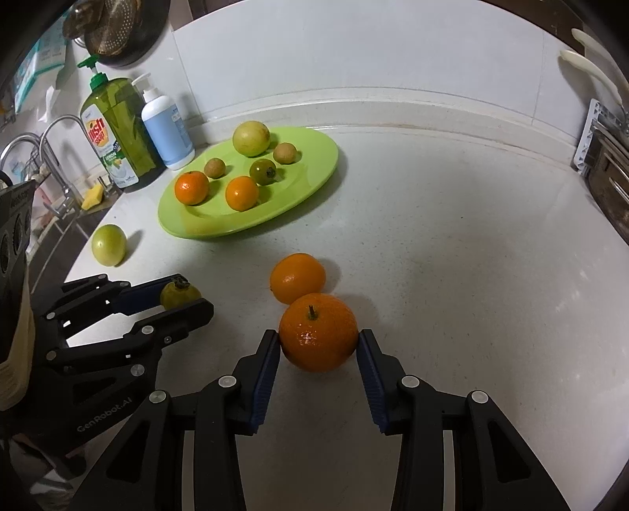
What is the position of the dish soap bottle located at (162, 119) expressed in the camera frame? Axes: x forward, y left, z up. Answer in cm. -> (26.0, 23.7, 23.0)
